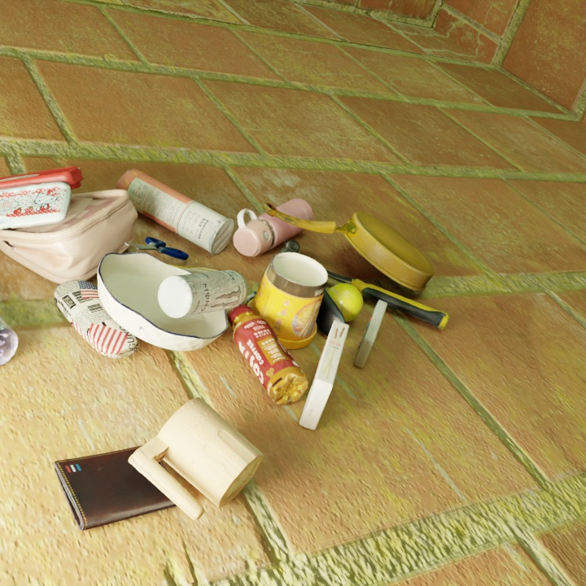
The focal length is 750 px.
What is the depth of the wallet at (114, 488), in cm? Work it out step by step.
Edges: (75, 520), (166, 496)
Real span parallel to the image plane: about 10.7 cm
Span in pixels = sqrt((166 - 75)^2 + (520 - 496)^2) = 94 px
Depth = focal length * real span / span in pixels = 750 * 10.7 / 94 = 85.4 cm
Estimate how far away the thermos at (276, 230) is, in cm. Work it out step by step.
Edges: (233, 234), (312, 218)
Real span parallel to the image plane: about 15.1 cm
Span in pixels = sqrt((312 - 233)^2 + (234 - 218)^2) = 81 px
Depth = focal length * real span / span in pixels = 750 * 15.1 / 81 = 139.8 cm
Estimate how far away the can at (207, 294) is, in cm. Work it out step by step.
Edges: (157, 299), (247, 285)
Real span parallel to the image plane: about 12.9 cm
Span in pixels = sqrt((247 - 157)^2 + (299 - 285)^2) = 91 px
Depth = focal length * real span / span in pixels = 750 * 12.9 / 91 = 106.3 cm
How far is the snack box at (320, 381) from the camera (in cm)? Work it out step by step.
Edges: (343, 321), (307, 428)
Real span parallel to the image plane: about 16.1 cm
Span in pixels = sqrt((343 - 307)^2 + (428 - 321)^2) = 113 px
Depth = focal length * real span / span in pixels = 750 * 16.1 / 113 = 106.9 cm
